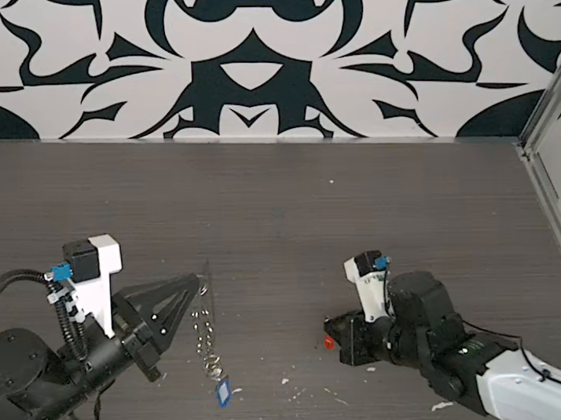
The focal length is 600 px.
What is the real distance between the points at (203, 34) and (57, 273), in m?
0.668
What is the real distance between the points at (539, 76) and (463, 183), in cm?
24.8
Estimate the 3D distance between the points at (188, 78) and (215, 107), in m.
0.088
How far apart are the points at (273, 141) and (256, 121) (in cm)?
6.4
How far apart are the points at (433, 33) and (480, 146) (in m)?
0.292
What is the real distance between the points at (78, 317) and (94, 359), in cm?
4.4
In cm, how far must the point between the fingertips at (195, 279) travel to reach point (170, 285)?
3.3
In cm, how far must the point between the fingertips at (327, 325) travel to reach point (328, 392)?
10.7
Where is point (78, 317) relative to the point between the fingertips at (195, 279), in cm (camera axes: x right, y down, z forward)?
-10.6, 2.7, -7.0
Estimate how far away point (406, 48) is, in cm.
112.0
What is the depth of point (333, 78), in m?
1.166
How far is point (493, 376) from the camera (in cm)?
59.7
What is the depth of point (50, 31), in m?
1.084
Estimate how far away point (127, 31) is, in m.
1.090
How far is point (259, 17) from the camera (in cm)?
106.4
